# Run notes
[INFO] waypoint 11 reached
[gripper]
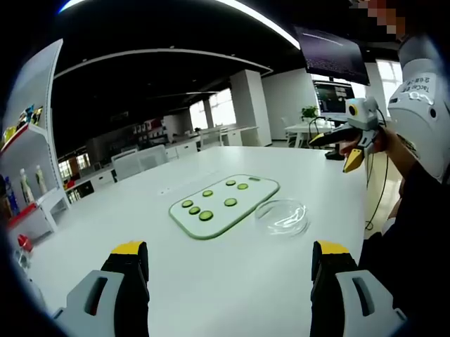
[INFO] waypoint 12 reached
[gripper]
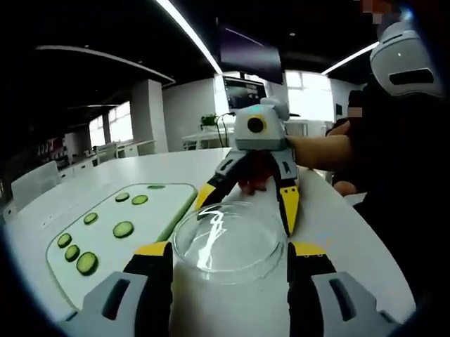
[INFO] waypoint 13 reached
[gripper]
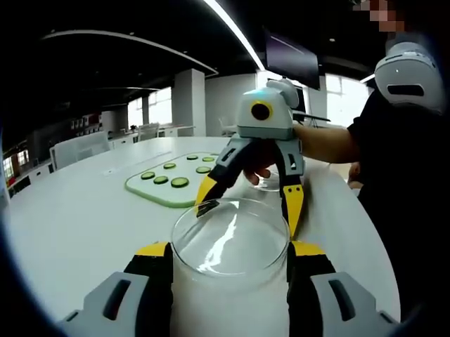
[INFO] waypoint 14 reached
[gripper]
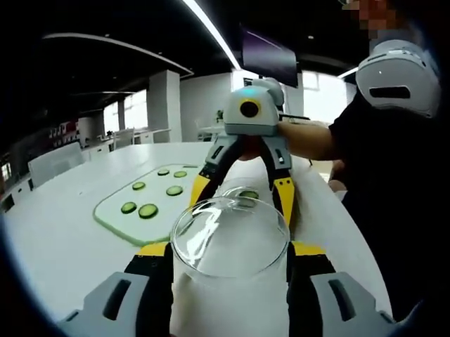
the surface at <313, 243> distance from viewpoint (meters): 0.140
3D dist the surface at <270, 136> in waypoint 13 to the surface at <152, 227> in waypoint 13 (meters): 0.188
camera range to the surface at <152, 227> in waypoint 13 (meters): 0.147
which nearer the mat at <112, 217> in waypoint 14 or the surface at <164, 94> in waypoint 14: mat at <112, 217> in waypoint 14
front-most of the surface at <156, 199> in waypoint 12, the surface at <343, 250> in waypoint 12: surface at <343, 250> in waypoint 12
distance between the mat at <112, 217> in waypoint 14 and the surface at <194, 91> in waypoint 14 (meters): 5.232
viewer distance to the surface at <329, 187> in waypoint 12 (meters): 0.227
